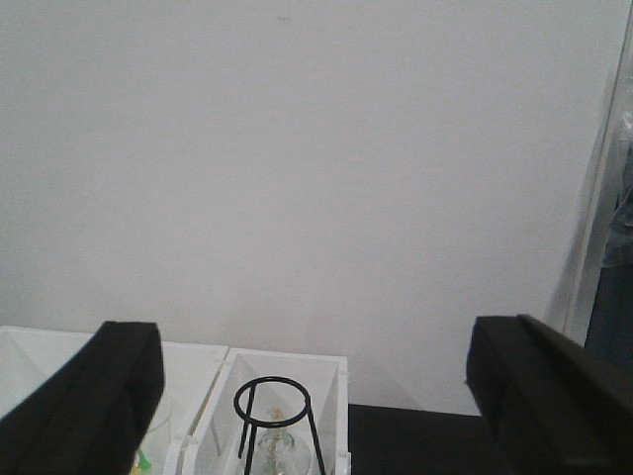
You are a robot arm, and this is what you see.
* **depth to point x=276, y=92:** 0.620 meters
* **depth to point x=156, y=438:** 0.554 meters
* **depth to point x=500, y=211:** 0.637 meters
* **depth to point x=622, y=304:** 0.620 meters
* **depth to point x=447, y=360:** 0.696 meters
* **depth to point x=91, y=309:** 0.724 meters
